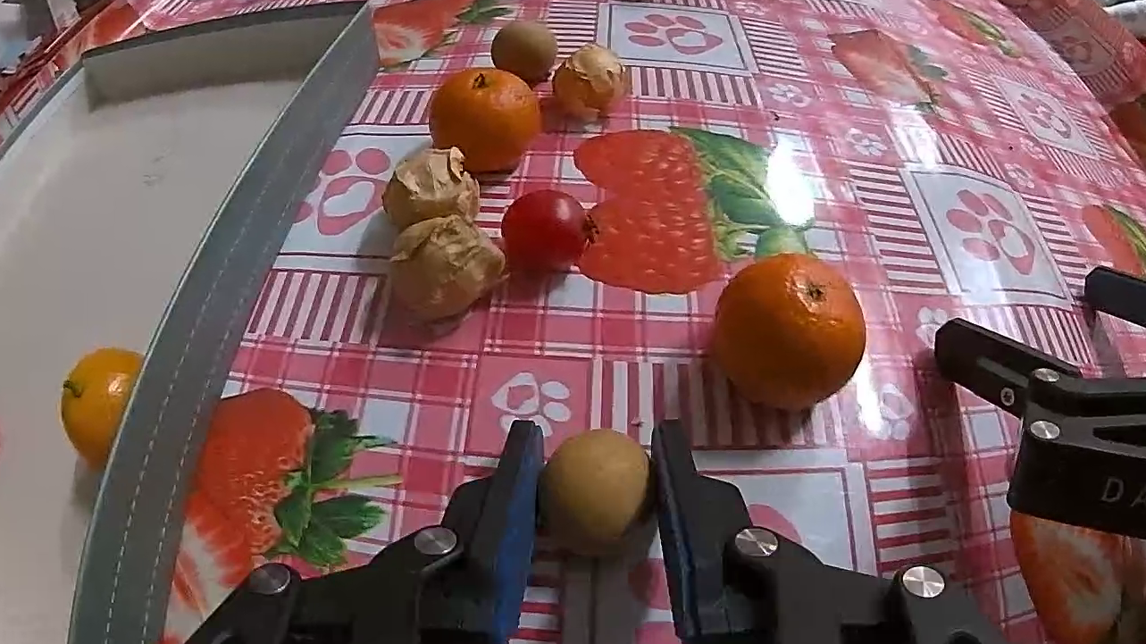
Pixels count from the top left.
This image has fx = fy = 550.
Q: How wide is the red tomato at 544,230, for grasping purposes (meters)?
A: 0.025 meters
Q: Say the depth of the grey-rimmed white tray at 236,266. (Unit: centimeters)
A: 13.4 centimeters
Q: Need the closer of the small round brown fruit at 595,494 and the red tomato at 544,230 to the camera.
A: The small round brown fruit
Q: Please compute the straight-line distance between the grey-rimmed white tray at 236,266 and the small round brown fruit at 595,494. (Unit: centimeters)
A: 11.8 centimeters
